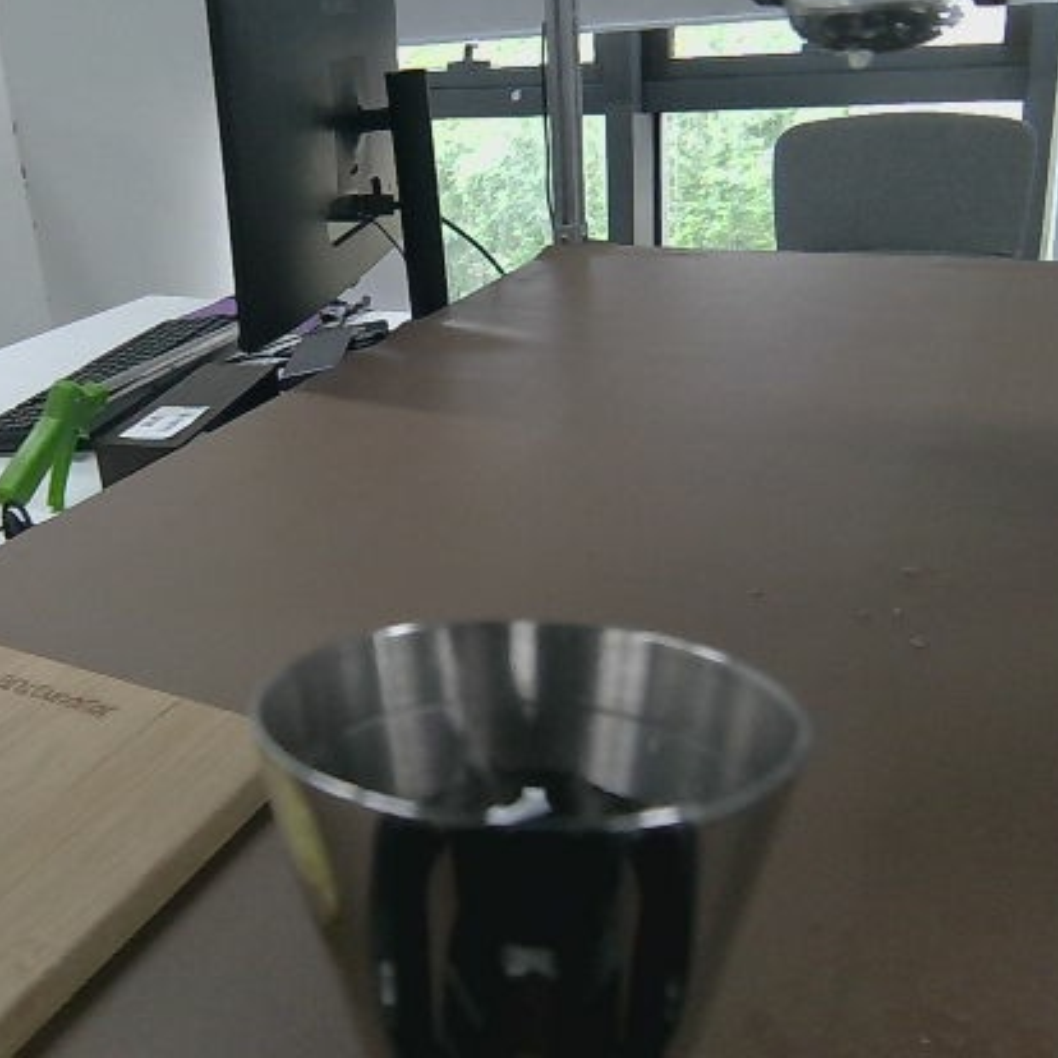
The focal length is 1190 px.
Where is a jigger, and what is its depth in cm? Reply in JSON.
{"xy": [527, 842], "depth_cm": 15.8}
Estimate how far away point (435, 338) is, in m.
1.11
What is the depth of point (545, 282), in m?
1.28
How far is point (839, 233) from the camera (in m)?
2.23
